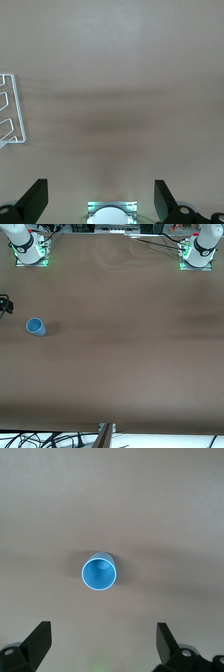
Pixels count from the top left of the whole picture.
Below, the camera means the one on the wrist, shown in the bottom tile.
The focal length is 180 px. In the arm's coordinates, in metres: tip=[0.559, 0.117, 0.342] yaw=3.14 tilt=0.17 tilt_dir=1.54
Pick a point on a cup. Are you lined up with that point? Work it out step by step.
Cup: pixel (100, 571)
Going straight down, the gripper lands at: (112, 546)
Gap right in the image ≈ -0.036 m
Gap up in the image ≈ -0.067 m
Image right, in the arm's axes = (cos(yaw), sin(yaw)) = (cos(3.14), sin(3.14)) = (-1.000, 0.002)
Image up, in the arm's axes = (-sin(yaw), cos(yaw)) = (-0.002, -1.000)
Move = gap right * image right + gap up * image up = -0.036 * (-1.000, 0.002) + (-0.067) * (-0.002, -1.000) = (0.036, 0.067) m
Goal = tip + move = (0.559, 0.117) + (0.036, 0.067) = (0.595, 0.184) m
Length of the move = sqrt(0.036^2 + 0.067^2) = 0.076 m
Lined up (within 0.02 m)? 0.076 >= 0.02, so no
